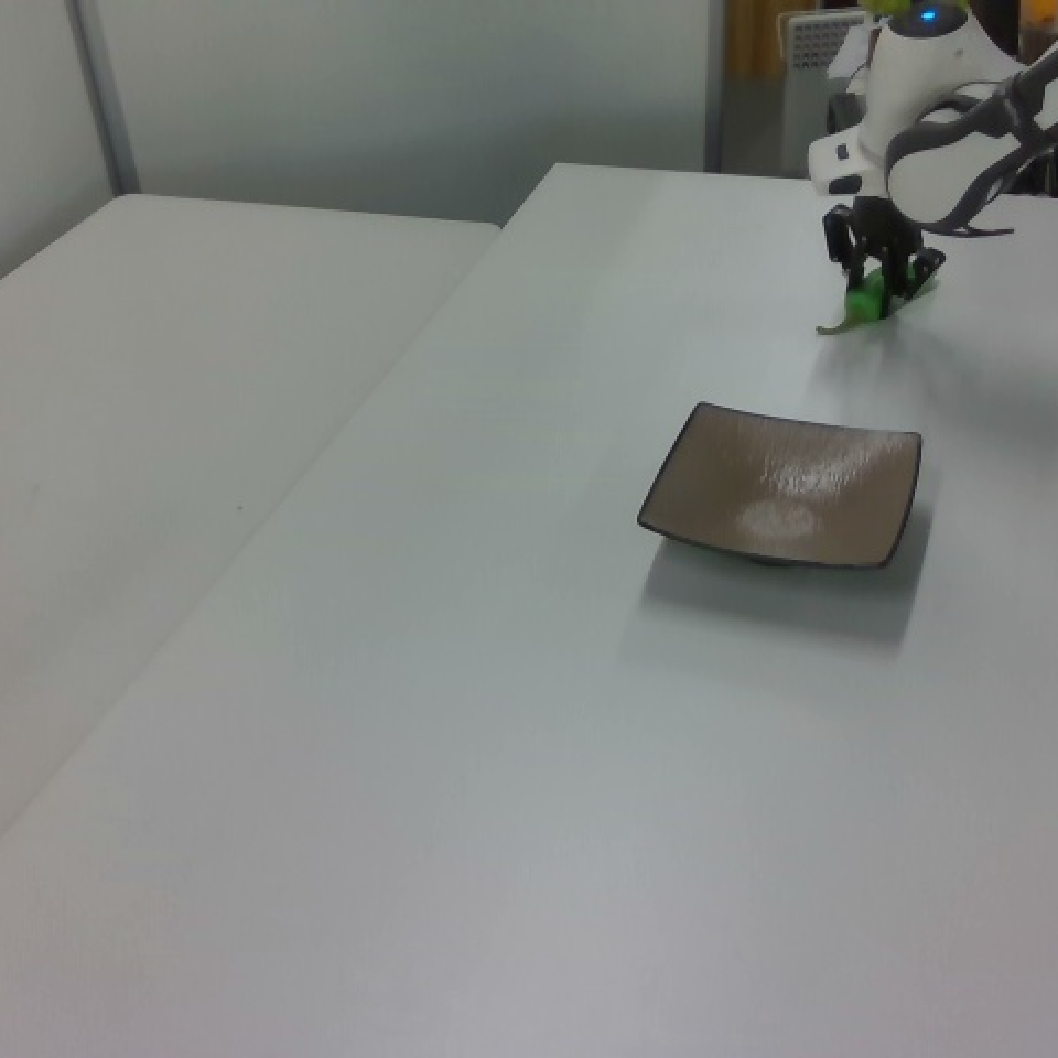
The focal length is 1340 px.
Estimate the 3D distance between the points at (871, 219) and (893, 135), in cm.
11.1
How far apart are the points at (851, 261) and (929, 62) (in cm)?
29.1
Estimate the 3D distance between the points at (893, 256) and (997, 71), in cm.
25.3
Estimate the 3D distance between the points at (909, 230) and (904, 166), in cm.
20.4
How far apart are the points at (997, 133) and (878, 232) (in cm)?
27.1
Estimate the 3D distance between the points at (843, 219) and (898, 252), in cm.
7.4
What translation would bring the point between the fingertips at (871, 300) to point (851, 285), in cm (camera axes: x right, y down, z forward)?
-2.4, -1.6, -0.8
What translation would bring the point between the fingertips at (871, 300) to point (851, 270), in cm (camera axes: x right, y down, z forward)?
-3.0, -3.0, -2.7
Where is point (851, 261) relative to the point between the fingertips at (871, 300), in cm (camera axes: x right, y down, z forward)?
-3.2, -3.8, -3.6
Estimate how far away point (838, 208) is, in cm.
146.5
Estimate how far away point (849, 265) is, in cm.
148.8
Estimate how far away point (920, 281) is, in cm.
142.7
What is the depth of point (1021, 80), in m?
1.09
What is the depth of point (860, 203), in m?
1.39
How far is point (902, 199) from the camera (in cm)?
121.4
